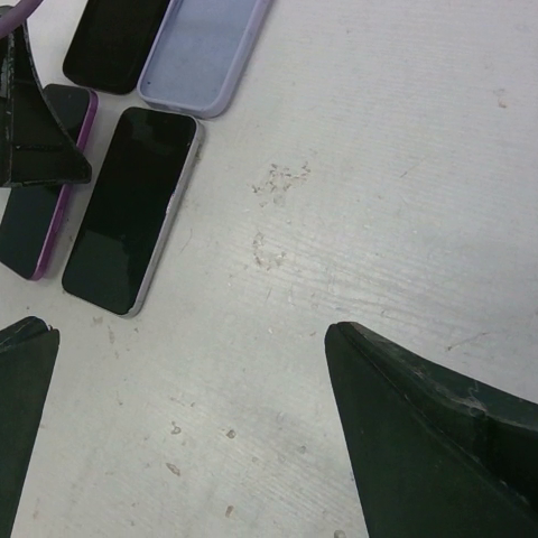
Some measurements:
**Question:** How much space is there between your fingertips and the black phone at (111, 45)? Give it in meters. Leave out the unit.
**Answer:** 0.316

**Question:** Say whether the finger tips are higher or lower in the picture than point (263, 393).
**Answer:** higher

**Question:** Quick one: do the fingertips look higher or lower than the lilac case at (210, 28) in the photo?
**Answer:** lower

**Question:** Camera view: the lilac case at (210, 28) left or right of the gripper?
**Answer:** right

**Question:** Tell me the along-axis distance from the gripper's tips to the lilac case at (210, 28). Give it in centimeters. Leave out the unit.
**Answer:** 27.7

